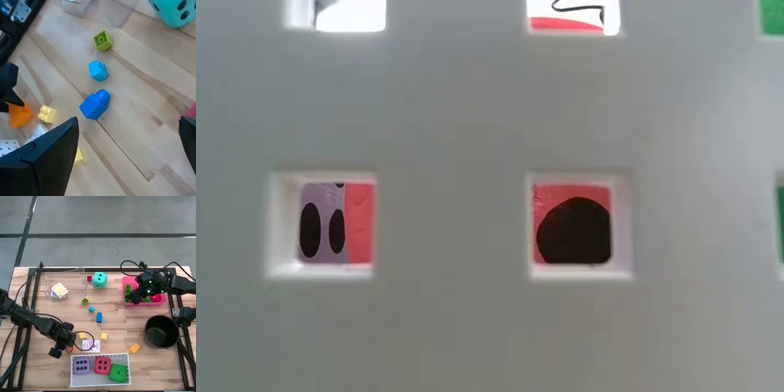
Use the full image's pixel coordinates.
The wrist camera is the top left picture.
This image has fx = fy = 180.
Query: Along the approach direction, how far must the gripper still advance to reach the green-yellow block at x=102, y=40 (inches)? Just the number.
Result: 11.8
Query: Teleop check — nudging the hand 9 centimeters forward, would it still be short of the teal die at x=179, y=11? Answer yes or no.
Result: yes
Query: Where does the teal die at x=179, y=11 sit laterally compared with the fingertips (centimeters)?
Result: right 8.7
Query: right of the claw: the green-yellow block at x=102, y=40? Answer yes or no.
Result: no
